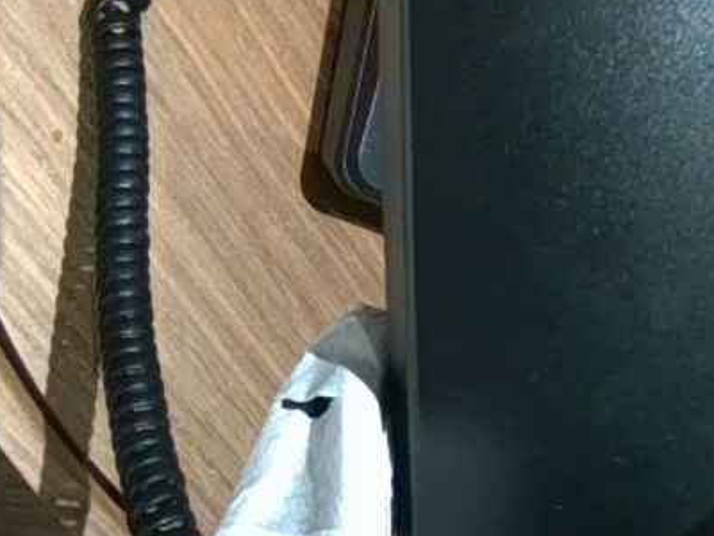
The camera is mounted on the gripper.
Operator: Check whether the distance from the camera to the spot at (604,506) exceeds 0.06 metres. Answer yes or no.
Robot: Yes
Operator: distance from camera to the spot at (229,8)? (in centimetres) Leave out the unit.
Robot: 38.9
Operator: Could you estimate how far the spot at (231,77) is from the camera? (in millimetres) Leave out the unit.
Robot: 388
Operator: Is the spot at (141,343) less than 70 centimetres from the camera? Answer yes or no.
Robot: Yes
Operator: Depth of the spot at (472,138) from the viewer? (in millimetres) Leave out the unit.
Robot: 116
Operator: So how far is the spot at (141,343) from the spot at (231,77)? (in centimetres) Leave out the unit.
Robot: 10.2
